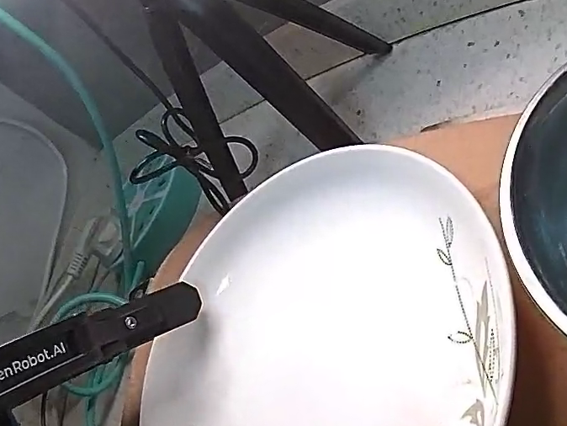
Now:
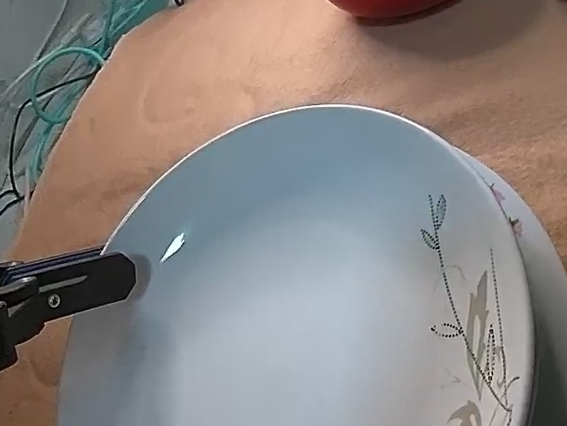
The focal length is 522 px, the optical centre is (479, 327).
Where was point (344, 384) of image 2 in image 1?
out of view
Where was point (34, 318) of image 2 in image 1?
moved
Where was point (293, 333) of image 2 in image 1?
out of view
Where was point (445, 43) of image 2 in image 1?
out of view
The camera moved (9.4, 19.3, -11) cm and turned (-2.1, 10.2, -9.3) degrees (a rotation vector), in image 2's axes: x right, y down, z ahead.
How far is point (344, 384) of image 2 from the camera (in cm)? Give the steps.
In image 1: out of view, so can't triangulate
Depth: about 16.6 cm
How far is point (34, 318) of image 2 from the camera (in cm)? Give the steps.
In image 1: it moved, so can't triangulate
Depth: about 12.4 cm
